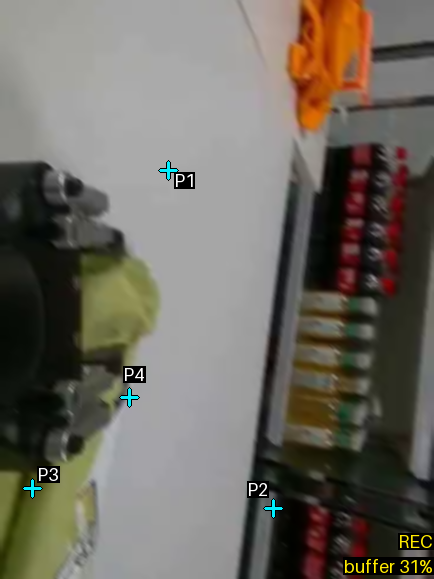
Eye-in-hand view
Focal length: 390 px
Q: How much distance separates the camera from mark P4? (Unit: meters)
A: The distance from the camera to mark P4 is 0.281 meters.
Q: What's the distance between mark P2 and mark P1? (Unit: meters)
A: Measured point to point, mark P2 and mark P1 are 1.022 meters apart.
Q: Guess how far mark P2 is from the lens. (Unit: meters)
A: From the viewpoint of this photo, mark P2 is 1.041 meters away.
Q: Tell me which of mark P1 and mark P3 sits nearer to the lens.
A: Of mark P3 and mark P1, the one nearer the lens is mark P3.
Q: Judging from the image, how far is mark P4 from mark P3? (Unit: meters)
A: As the crow flies, mark P4 to mark P3 is 0.090 meters.
